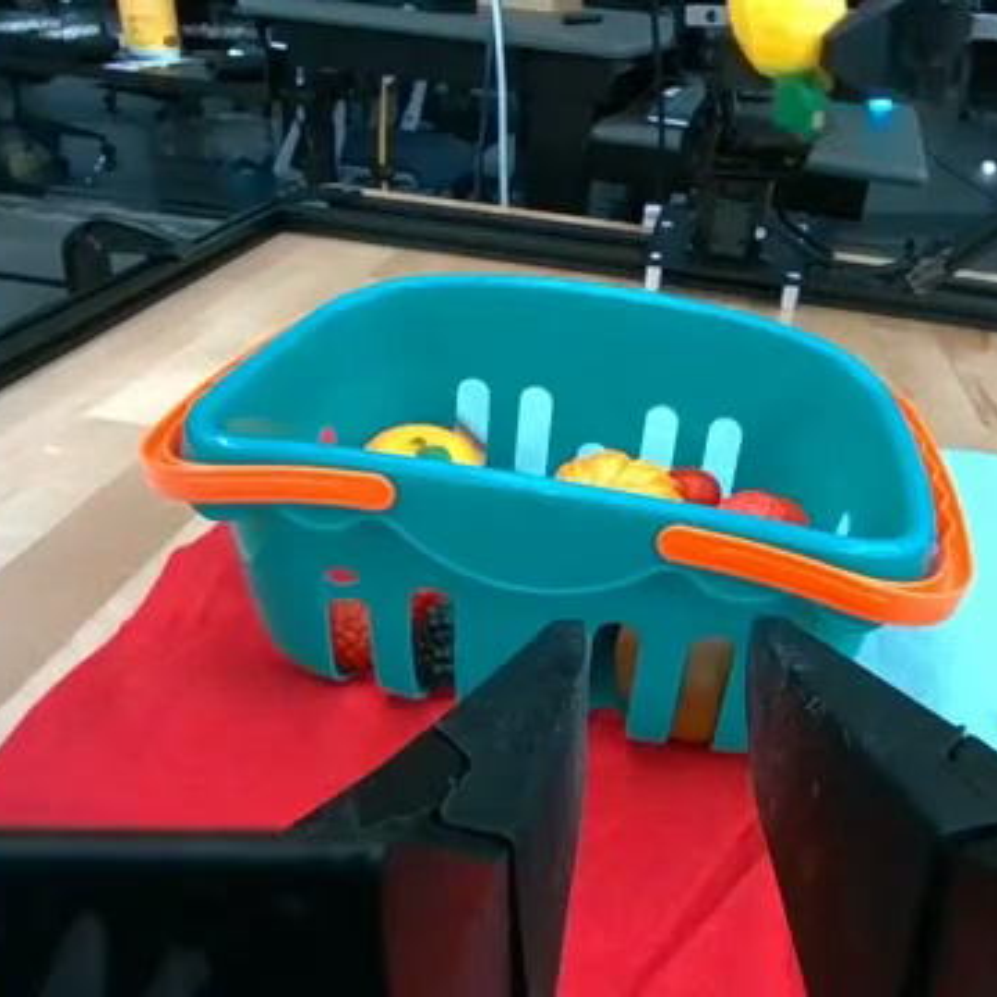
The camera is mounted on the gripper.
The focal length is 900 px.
If the yellow toy lemon at (x=782, y=56) were slid left in the camera's view with the gripper held still, would the two get closer?
yes
If the left half of the photo were blacked out, could you still see the part of the red cloth at (x=173, y=735)?
no
